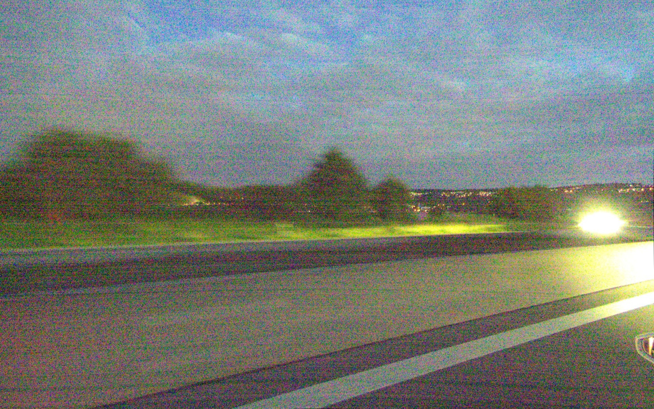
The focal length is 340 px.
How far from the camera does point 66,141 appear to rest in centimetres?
2158

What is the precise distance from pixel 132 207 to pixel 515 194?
45.2 m

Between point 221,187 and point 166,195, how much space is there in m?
4.14

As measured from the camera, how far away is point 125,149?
23.1 m

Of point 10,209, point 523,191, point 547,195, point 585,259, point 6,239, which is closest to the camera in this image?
point 585,259

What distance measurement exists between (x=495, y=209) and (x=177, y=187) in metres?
40.1

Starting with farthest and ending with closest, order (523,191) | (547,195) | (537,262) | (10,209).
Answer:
(547,195) → (523,191) → (10,209) → (537,262)

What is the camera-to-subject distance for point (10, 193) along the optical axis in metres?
20.0

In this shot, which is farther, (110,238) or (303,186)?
(303,186)

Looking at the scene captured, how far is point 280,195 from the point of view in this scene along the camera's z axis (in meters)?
28.5

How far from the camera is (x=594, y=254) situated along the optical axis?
6711 mm

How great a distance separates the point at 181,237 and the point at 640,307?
2136 cm

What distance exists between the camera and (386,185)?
34.9 metres

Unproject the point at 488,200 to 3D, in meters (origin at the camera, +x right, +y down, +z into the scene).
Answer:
(22.37, -0.81, 47.19)

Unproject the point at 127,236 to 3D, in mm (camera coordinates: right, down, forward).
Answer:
(-11939, 1645, 19789)

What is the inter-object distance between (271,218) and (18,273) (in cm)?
2389

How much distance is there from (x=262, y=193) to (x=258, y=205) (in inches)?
40.2

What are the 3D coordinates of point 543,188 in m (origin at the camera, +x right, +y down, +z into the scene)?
(31.78, -2.68, 49.69)

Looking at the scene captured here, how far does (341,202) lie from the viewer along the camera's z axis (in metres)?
31.2

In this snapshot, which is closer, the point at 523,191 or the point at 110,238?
the point at 110,238

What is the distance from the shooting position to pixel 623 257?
24.1 feet

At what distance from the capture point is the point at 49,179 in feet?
70.8

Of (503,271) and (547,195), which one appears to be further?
(547,195)
